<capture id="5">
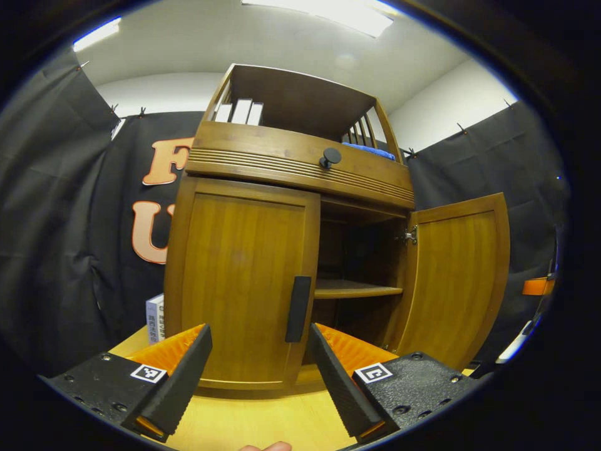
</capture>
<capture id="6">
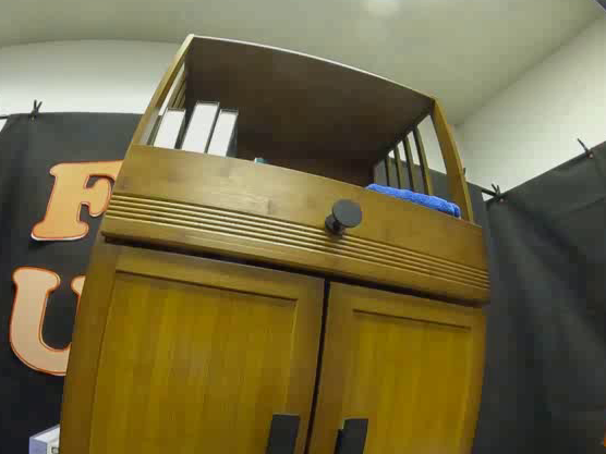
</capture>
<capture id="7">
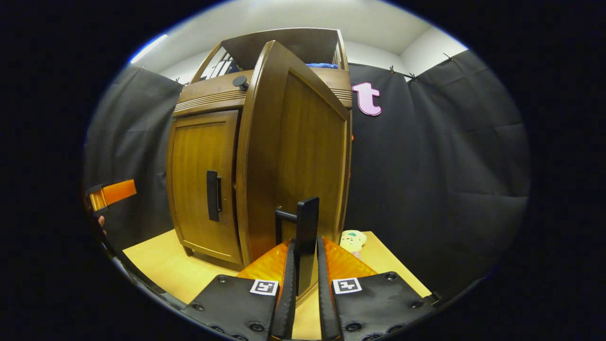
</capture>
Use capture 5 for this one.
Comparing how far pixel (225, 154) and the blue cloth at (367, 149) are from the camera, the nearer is pixel (225, 154).
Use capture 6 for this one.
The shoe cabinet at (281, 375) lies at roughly thirty-five centimetres from the camera.
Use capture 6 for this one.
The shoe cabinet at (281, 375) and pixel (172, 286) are sixteen centimetres apart.
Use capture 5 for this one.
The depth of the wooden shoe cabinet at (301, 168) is thirty-eight centimetres.
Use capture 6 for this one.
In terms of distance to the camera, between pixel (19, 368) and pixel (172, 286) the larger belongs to pixel (19, 368).
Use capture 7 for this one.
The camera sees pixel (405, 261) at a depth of sixty-nine centimetres.
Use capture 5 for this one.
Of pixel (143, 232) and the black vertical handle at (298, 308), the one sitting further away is pixel (143, 232).
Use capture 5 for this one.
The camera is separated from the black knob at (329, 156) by thirty-seven centimetres.
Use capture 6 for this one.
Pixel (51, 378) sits sixty-four centimetres from the camera.
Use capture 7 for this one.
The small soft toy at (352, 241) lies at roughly sixty centimetres from the camera.
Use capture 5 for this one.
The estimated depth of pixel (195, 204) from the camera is thirty-one centimetres.
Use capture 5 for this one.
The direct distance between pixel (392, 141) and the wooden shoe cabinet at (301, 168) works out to thirty-eight centimetres.
